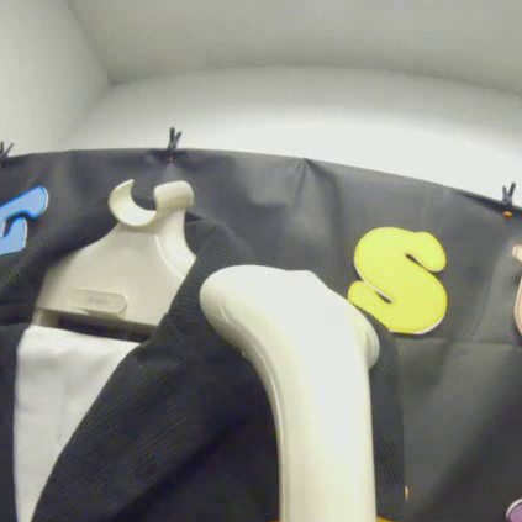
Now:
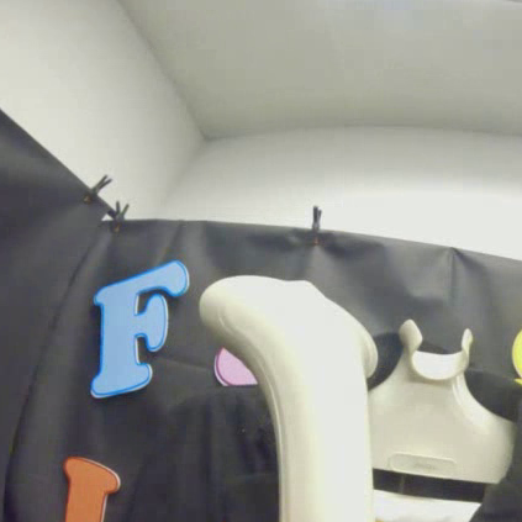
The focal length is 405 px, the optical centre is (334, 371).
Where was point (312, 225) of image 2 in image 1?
[169, 144]
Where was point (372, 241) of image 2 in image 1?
[223, 155]
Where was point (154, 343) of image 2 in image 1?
hidden
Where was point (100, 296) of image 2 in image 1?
out of view
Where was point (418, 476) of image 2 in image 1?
[101, 318]
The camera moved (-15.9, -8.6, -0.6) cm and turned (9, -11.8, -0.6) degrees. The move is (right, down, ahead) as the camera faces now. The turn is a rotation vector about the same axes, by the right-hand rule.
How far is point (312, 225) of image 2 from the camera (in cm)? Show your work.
Match in image 1: (169, 144)
Lens distortion: too large to triangulate
Depth ≈ 92.2 cm
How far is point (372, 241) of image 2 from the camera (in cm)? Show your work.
Match in image 1: (223, 155)
Lens distortion: too large to triangulate
Depth ≈ 88.3 cm
